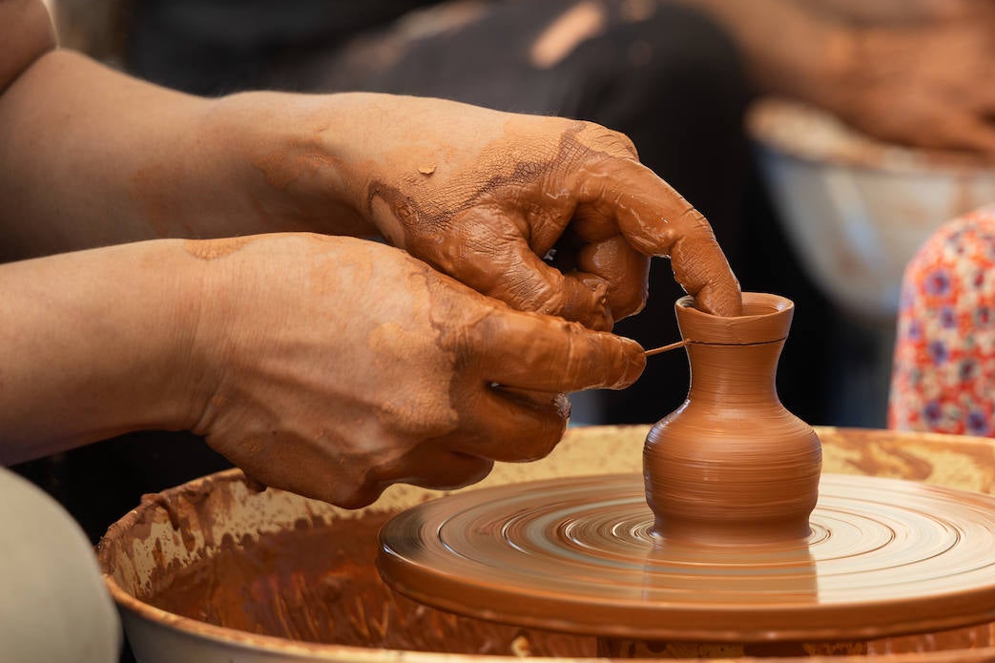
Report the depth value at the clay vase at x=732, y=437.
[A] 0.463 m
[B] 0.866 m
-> [B] 0.866 m
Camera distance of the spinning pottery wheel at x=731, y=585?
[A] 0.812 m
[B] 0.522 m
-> [A] 0.812 m
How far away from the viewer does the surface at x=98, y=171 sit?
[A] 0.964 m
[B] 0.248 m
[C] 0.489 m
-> [A] 0.964 m
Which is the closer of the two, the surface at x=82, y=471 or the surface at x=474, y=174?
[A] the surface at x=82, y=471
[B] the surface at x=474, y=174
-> [B] the surface at x=474, y=174
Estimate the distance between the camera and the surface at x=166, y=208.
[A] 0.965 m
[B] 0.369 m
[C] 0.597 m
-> [A] 0.965 m
